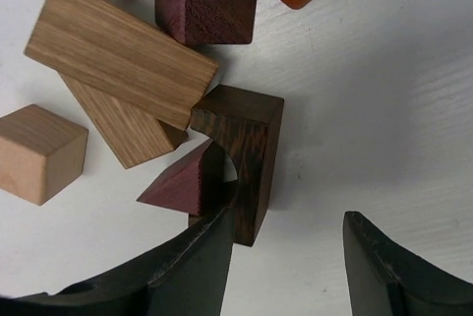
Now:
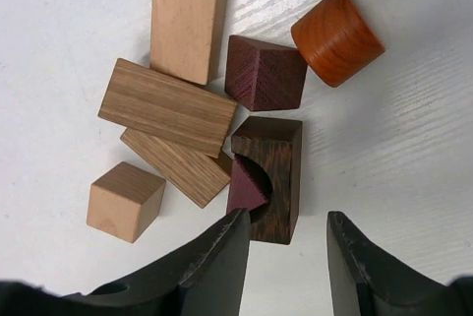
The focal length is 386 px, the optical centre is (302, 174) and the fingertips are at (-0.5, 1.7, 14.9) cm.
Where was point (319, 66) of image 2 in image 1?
out of view
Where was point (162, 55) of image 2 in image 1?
out of view
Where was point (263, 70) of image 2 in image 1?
out of view
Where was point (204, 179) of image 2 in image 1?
[138, 137]
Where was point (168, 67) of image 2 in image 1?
out of view
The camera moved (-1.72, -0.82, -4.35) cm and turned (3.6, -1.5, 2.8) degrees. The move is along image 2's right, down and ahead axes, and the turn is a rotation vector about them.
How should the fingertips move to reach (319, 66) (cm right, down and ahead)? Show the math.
Same point in image 1: out of view, so can't triangulate
Depth by eye: about 17.1 cm
Right of the camera = (x - centre x) * depth / focal length = (319 - 302) * 17.1 / 386 = 0.8 cm
Down from the camera = (y - centre y) * depth / focal length = (66 - 174) * 17.1 / 386 = -4.8 cm
From the fingertips = (right, down, depth) - fingertips = (0.8, -4.8, 17.1) - (-0.5, 1.7, 14.9) = (1.3, -6.5, 2.2) cm
Between the fingers? no
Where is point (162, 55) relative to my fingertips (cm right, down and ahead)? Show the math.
Same point in image 1: out of view, so can't triangulate
Depth by eye: about 18.2 cm
Right of the camera = (x - centre x) * depth / focal length = (162 - 302) * 18.2 / 386 = -6.6 cm
Down from the camera = (y - centre y) * depth / focal length = (55 - 174) * 18.2 / 386 = -5.6 cm
From the fingertips = (right, down, depth) - fingertips = (-6.6, -5.6, 18.2) - (-0.5, 1.7, 14.9) = (-6.1, -7.3, 3.3) cm
Between the fingers? no
